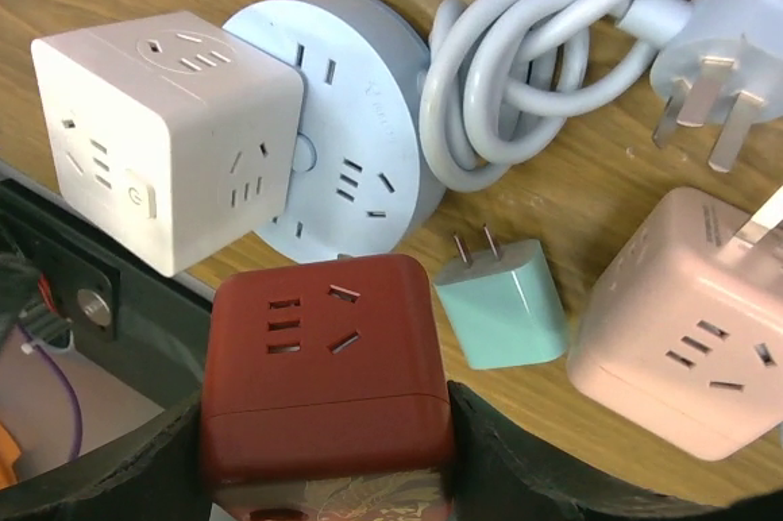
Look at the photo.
### How wide is the pale blue plug, so I know how far to open the claw (inches)?
approx. 1.6 inches

### Work out how far the pale blue plug is from the camera's viewpoint. Give it in inches.
approx. 7.9 inches

### How far back from the lens is the red cube (inches)?
approx. 4.4 inches

